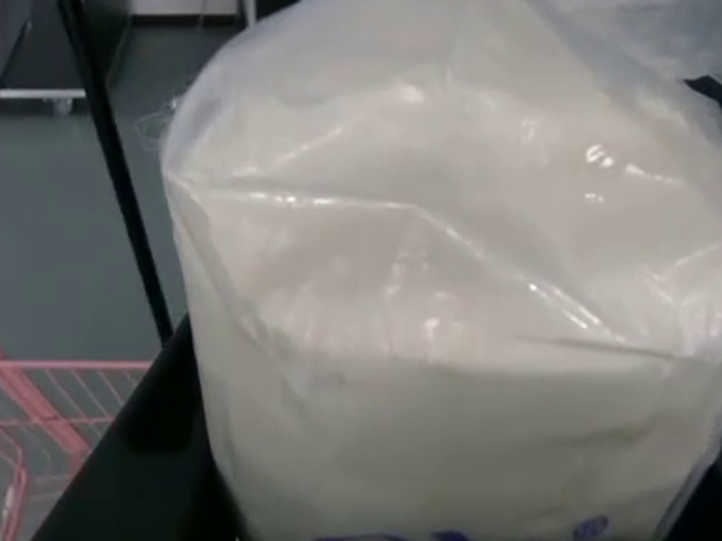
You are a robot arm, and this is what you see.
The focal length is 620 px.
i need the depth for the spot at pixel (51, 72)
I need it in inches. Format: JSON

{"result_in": 85.5}

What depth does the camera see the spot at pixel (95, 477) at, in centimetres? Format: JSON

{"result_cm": 8.3}

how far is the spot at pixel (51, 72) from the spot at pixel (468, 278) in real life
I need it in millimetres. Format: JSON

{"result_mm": 2455}

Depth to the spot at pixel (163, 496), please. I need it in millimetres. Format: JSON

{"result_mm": 81}

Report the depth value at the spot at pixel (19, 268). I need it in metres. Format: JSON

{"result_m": 1.775}

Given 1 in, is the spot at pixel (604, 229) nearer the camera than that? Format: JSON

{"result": false}

